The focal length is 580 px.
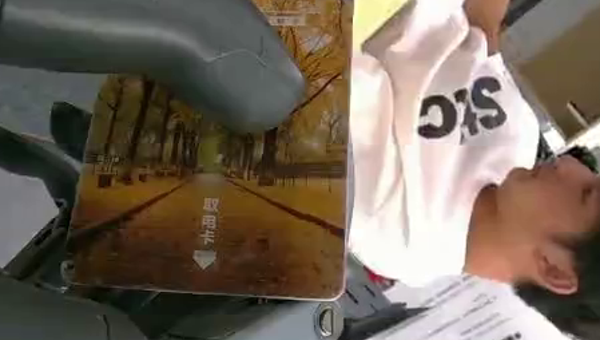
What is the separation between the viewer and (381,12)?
2.202ft

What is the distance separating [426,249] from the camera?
27.94 inches

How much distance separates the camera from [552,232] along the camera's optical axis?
665 mm

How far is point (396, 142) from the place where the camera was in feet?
2.30

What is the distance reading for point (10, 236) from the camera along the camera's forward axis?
7.231 feet

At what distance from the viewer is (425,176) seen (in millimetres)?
714

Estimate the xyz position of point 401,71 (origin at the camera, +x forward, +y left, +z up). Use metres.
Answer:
(0.741, -0.128, 0.124)

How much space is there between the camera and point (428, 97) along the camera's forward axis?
0.75m

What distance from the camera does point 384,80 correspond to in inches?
28.93

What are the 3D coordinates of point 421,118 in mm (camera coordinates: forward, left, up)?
(734, -152, 64)

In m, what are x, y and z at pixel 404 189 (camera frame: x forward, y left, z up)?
(0.685, -0.122, -0.023)

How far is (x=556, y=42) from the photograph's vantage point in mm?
2704
